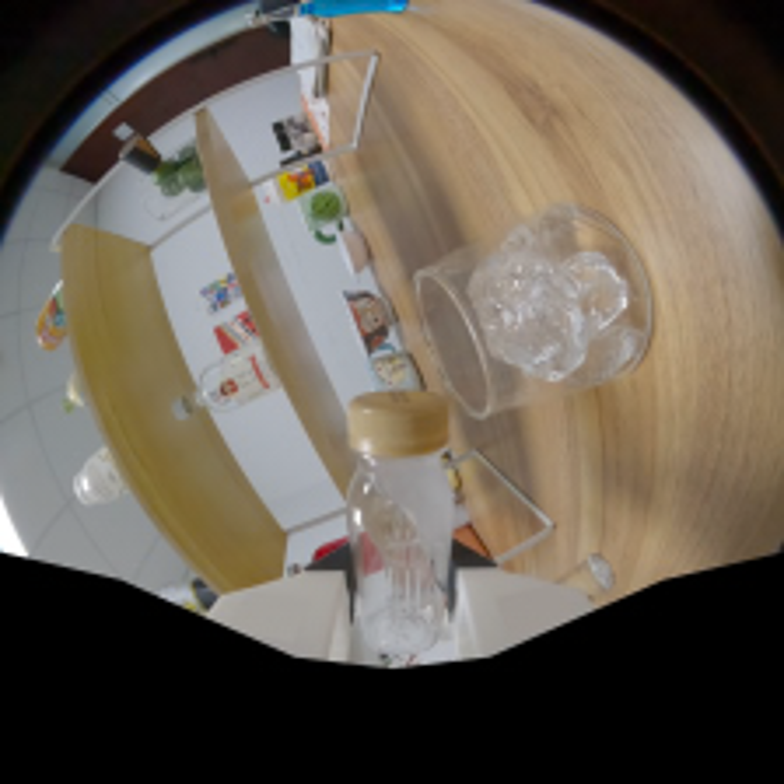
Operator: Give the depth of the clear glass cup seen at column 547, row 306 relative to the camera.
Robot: approx. 8.8 centimetres
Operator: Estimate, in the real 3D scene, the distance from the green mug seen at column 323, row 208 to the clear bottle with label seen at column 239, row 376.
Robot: approx. 50.0 centimetres
